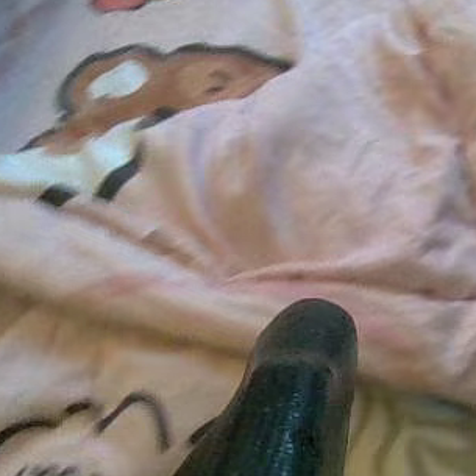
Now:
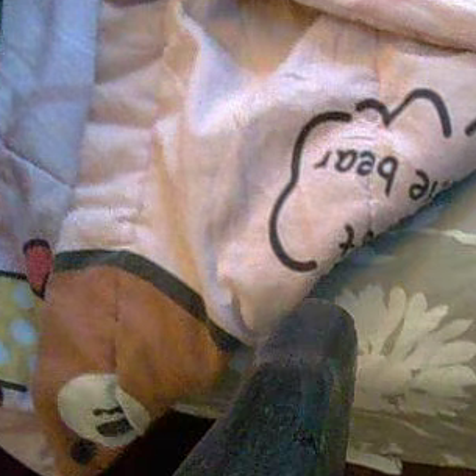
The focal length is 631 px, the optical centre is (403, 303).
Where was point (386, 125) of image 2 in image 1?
[97, 434]
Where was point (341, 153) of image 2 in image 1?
[34, 473]
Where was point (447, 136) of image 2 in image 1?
[163, 450]
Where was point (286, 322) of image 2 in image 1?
on the gripper
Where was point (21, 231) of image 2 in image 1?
out of view
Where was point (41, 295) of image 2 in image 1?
out of view
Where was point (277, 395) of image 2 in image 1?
on the gripper
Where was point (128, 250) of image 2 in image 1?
out of view
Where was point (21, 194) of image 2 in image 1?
out of view
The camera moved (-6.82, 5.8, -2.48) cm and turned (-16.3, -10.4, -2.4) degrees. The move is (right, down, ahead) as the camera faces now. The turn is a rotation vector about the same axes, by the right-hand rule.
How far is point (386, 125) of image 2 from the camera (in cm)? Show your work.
Match in image 1: (97, 434)
Lens distortion: small
With the camera's turn undone = (97, 434) rotated by (16.3, 10.4, 2.4) degrees = (231, 240)
Parallax in x = 231 - 386 = -155 px
Pixels from centre = 231 - 403 = -172 px
Depth = (focal length × move right - pixels from centre × move ahead) / parallax = (631 × (-6.82) - (-172) × (-2.48)) / (-155) = (-4303.42 - 426.56) / (-155) = -4729.98 / (-155) = 30.5 cm
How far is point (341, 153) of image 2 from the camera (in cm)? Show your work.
Match in image 1: (34, 473)
Lens distortion: small
With the camera's turn undone = (34, 473) rotated by (16.3, 10.4, 2.4) degrees = (181, 272)
Parallax in x = 181 - 341 = -160 px
Pixels from centre = 181 - 403 = -222 px
Depth = (focal length × move right - pixels from centre × move ahead) / parallax = (631 × (-6.82) - (-222) × (-2.48)) / (-160) = (-4303.42 - 550.56) / (-160) = -4853.98 / (-160) = 30.3 cm
